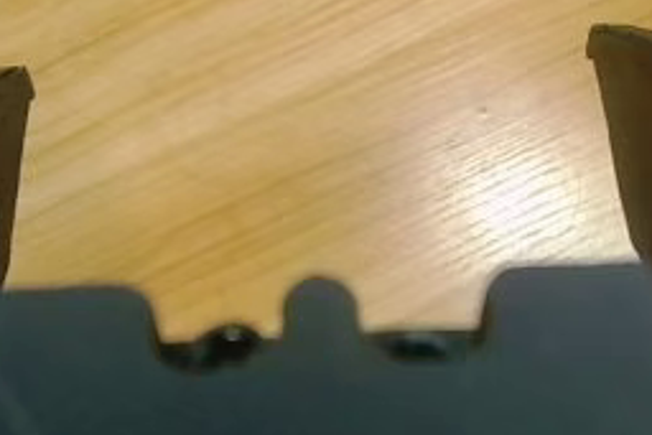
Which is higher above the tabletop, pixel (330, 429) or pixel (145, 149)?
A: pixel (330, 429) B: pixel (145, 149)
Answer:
A
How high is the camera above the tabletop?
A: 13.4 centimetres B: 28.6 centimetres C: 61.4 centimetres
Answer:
B
